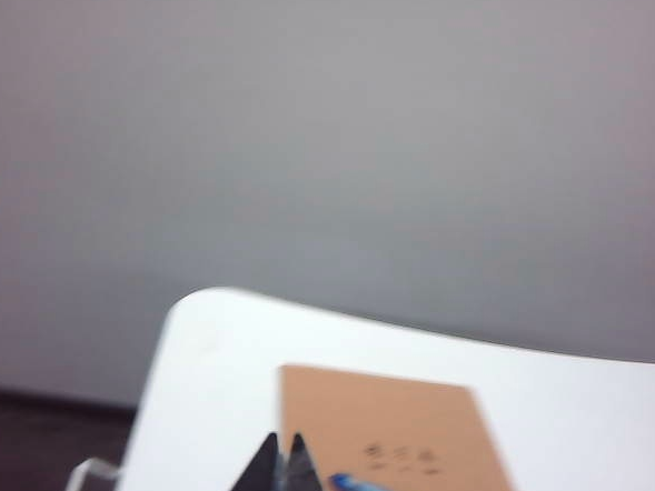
**Question:** Find the depth of the dark floor at (35, 449). Roughly is fine. Write numbers in words.
**Answer:** one hundred two centimetres

**Question:** Distance, the surface at (549, 370) to the dark floor at (35, 449)? Roughly is fine. Write numbers in words.
**Answer:** one hundred centimetres

**Question:** Camera-wise, the surface at (621, 402) or the surface at (18, 350), which is closer?
**Answer:** the surface at (621, 402)

**Question:** Let me know whether the surface at (29, 360) is farther from the camera than 76 centimetres.
**Answer:** yep

